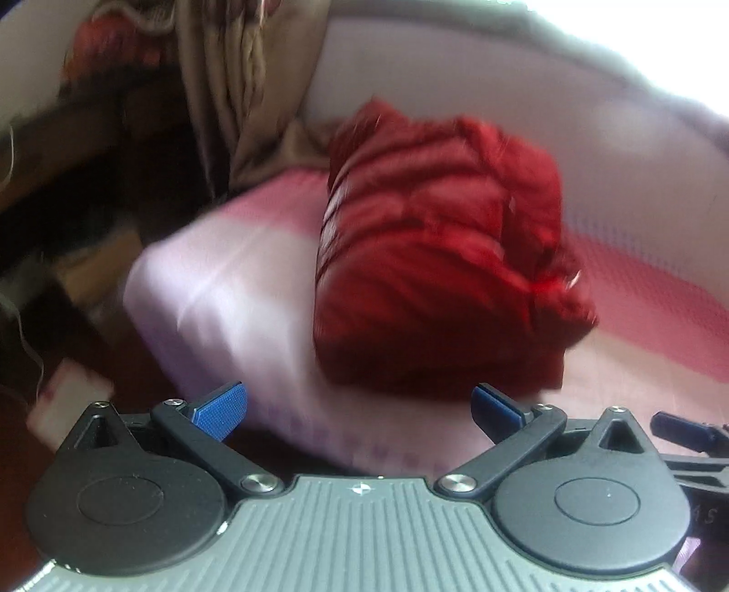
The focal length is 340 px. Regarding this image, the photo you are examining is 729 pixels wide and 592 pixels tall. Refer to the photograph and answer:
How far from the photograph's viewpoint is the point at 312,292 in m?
0.371

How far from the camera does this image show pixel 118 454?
0.060 m

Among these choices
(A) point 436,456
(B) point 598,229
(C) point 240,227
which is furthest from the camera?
(B) point 598,229

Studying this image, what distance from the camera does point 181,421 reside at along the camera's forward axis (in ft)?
0.276

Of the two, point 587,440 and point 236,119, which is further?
point 236,119

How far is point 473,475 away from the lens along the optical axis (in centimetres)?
6.5

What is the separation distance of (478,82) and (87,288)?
1183mm

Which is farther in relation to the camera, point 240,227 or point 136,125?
point 136,125

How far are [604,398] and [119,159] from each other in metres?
1.155

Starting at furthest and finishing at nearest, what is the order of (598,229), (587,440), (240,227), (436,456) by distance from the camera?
(598,229) > (240,227) > (436,456) > (587,440)

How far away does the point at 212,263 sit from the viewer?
0.388 meters

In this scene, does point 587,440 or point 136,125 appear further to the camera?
point 136,125

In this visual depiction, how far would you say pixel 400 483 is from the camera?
0.063 m

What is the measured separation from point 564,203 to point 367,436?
2.284 ft

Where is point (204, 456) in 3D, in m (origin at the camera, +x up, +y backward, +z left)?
(-0.035, -0.069, 0.037)

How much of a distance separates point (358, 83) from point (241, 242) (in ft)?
1.850

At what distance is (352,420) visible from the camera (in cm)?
28.1

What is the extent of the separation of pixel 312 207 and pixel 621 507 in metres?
0.517

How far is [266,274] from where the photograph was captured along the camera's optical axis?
1.265 feet

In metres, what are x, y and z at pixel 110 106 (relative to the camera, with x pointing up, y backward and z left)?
(0.550, -0.602, 0.677)

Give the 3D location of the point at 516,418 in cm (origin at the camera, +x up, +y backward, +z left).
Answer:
(-3.5, -9.8, -5.1)

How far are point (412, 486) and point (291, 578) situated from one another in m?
0.032

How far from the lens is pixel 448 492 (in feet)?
0.198
